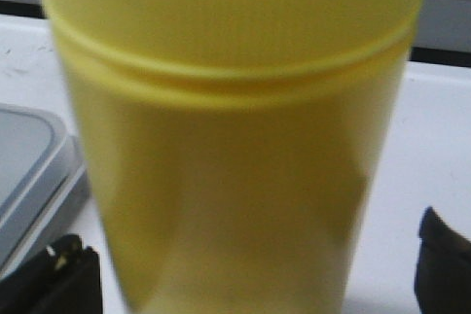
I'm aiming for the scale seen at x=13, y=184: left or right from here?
The scale is positioned to the gripper's left.
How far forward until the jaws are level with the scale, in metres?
Only counting the approach direction, the scale is forward of the fingertip plane by 0.076m.
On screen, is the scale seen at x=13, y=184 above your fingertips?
Yes.
